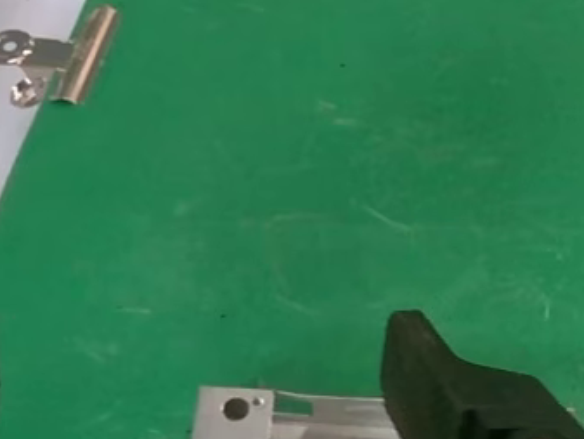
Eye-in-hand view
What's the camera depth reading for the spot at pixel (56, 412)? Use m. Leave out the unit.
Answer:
0.265
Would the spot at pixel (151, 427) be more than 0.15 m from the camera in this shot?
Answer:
Yes.
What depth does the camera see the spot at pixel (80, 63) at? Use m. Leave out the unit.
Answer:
0.388
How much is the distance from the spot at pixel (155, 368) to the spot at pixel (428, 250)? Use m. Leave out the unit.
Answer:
0.114
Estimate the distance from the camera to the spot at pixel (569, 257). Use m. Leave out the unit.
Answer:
0.300
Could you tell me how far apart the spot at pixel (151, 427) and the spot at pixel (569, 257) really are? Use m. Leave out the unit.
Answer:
0.164
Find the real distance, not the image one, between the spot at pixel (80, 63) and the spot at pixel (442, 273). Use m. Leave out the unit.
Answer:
0.213
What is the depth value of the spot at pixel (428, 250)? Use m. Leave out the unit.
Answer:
0.304
